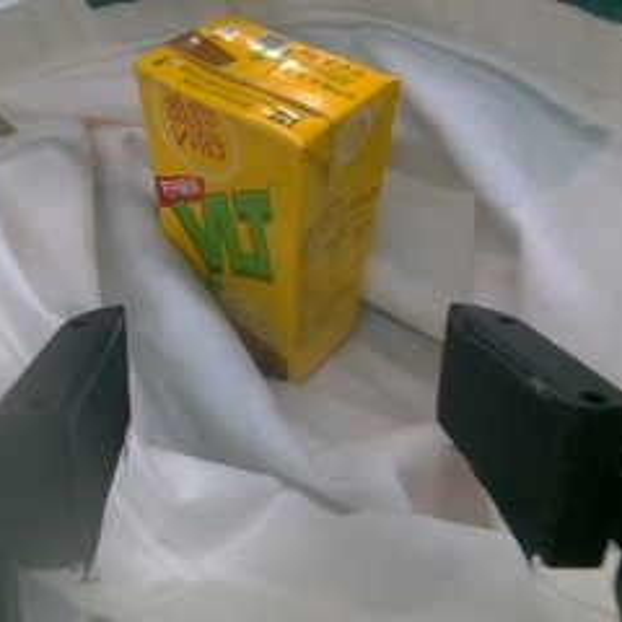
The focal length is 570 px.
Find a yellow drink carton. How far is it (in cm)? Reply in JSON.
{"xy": [268, 112], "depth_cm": 14.4}
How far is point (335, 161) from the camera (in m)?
0.148
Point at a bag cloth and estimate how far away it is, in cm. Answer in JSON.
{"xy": [242, 498], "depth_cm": 13.7}
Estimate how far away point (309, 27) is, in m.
0.222
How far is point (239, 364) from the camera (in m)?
0.164
